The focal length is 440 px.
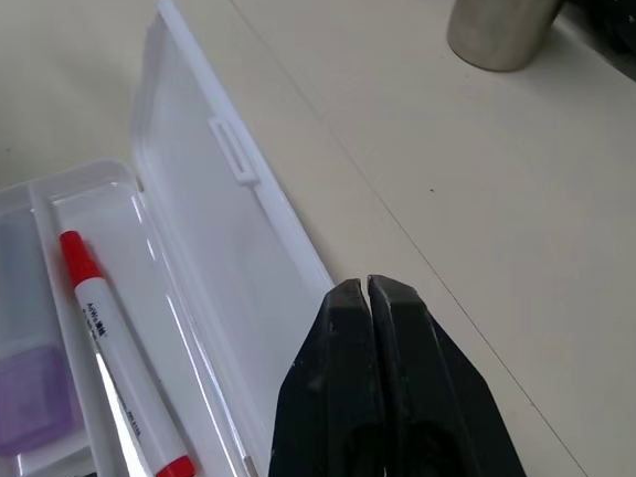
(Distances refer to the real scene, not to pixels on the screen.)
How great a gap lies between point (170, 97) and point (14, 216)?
4.75 inches

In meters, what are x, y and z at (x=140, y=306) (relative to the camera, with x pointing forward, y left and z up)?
(0.206, 0.084, -0.032)

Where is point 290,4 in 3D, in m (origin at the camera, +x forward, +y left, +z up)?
(0.350, 0.021, 0.187)

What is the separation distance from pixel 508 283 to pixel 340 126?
14.0cm

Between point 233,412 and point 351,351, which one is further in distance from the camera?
point 233,412

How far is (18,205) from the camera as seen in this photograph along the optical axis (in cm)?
23.8

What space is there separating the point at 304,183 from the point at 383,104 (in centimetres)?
9.1

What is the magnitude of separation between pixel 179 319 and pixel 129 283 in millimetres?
33

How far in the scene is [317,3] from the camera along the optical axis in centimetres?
35.3

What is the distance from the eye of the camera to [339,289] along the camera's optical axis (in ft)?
0.29

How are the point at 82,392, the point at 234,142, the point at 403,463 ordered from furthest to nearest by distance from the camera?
the point at 82,392, the point at 234,142, the point at 403,463

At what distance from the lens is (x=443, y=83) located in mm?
316

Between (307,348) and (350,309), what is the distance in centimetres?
1.1

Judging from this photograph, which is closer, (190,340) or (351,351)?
(351,351)

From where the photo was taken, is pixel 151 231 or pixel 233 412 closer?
pixel 233 412

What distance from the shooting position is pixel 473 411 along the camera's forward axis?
61mm

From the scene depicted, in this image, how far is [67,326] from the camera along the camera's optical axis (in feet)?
0.63

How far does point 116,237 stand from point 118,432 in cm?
9.5

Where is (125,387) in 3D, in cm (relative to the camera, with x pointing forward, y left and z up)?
(18.1, 8.0, -6.2)

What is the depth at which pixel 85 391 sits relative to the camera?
18.0 centimetres

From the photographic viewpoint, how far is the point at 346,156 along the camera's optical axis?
0.27 m

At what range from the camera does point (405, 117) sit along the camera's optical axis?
0.964 ft

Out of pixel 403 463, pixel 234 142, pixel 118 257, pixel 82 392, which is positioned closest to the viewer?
pixel 403 463
